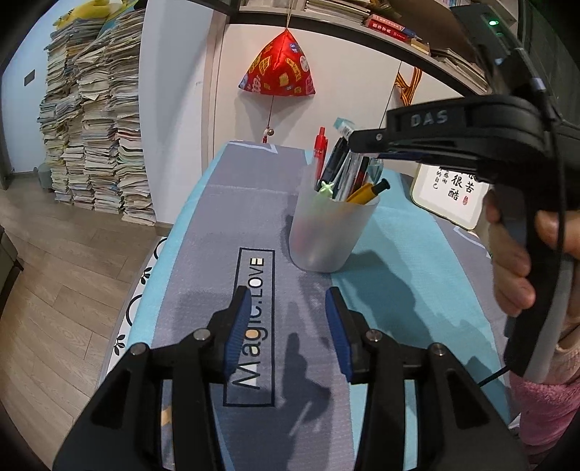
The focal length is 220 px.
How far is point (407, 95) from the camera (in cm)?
51.5
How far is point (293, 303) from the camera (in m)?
0.205
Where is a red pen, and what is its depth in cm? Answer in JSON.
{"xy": [321, 142], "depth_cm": 19.9}
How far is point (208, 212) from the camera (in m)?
0.271
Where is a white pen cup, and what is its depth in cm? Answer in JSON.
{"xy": [327, 228], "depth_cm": 19.3}
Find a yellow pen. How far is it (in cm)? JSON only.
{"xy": [367, 192], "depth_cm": 17.3}
